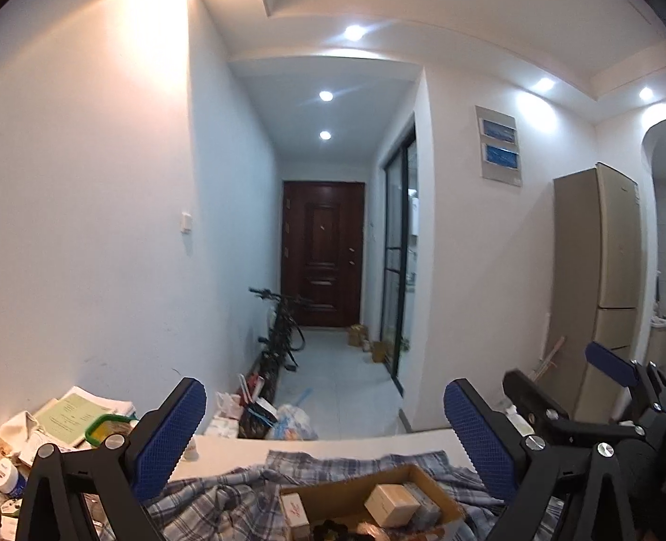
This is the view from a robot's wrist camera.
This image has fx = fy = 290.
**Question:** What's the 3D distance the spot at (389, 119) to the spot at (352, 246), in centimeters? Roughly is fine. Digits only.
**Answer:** 209

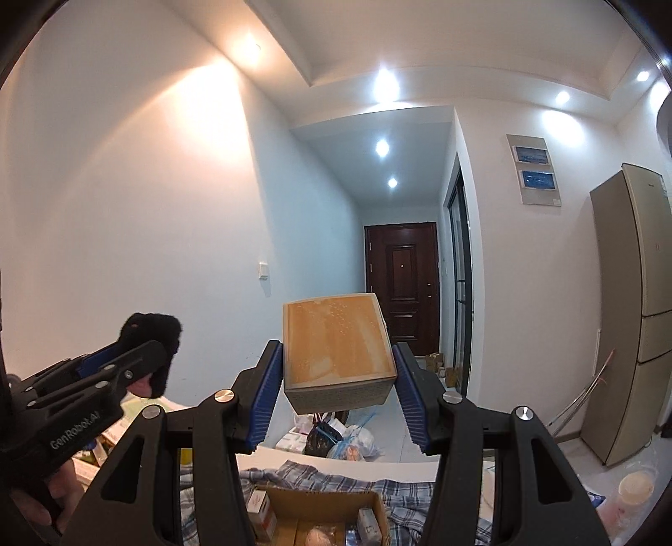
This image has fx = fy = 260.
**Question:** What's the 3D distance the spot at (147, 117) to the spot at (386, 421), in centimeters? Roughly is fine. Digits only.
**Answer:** 259

